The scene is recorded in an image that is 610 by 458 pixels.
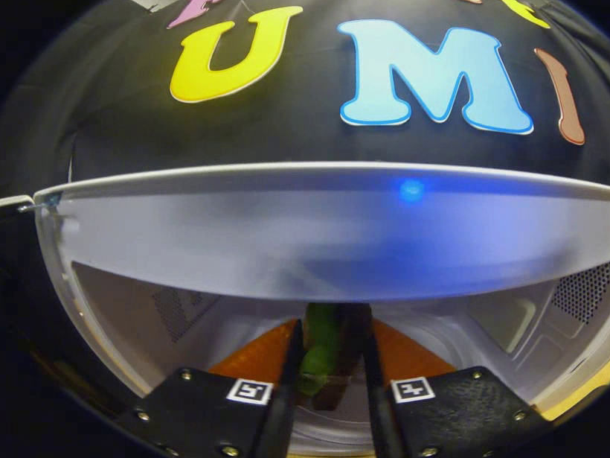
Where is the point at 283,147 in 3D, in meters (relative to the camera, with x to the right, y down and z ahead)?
(-0.037, -0.152, 0.375)

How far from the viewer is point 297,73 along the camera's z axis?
343mm

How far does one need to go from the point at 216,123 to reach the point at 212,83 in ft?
0.351

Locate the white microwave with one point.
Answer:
[342,191]

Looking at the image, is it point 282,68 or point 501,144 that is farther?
point 282,68

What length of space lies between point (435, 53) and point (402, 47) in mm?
62

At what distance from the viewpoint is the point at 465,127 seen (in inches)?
11.66

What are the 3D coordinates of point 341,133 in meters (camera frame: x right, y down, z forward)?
(0.054, -0.170, 0.350)

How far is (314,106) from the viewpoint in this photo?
0.351 m

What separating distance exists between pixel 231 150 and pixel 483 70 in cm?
49.8

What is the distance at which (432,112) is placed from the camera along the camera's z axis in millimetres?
305

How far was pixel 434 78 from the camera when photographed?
11.37 inches

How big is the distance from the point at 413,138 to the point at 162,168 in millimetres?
475

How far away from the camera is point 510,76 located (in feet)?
0.786

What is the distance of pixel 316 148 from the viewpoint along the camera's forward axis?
1.197 ft

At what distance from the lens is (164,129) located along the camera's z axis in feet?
1.348

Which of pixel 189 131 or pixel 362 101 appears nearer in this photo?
pixel 362 101

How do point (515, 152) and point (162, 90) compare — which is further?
point (162, 90)
